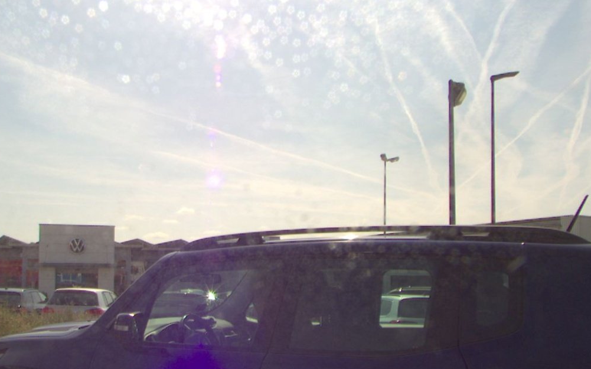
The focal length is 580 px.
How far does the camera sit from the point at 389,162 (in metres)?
41.1

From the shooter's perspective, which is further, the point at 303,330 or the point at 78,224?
the point at 78,224

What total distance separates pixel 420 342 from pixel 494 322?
1.31m

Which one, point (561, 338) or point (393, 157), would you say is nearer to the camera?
point (561, 338)

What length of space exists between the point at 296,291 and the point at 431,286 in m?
0.60

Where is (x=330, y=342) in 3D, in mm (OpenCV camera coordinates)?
(229, 990, 3765)

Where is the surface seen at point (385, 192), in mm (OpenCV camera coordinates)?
(5872, 665, 40705)

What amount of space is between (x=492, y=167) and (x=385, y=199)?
2100 centimetres

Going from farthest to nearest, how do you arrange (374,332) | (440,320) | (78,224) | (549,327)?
1. (78,224)
2. (374,332)
3. (440,320)
4. (549,327)

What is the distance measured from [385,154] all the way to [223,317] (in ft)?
121

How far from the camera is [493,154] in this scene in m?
19.8

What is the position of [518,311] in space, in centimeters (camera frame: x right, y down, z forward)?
(89, 50, 248)

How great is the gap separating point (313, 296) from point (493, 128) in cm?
1822

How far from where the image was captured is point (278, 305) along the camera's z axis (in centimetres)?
264

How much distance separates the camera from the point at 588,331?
2.29m

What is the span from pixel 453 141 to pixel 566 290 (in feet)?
22.6

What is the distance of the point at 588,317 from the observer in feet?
7.50

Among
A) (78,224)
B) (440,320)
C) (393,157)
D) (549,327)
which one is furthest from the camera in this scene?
(393,157)

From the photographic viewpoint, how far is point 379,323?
2.58m

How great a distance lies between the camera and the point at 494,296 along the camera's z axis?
2.50 meters

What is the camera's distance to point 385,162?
4100 centimetres

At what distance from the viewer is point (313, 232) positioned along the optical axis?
2.85 meters

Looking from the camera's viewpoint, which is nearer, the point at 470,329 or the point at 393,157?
the point at 470,329
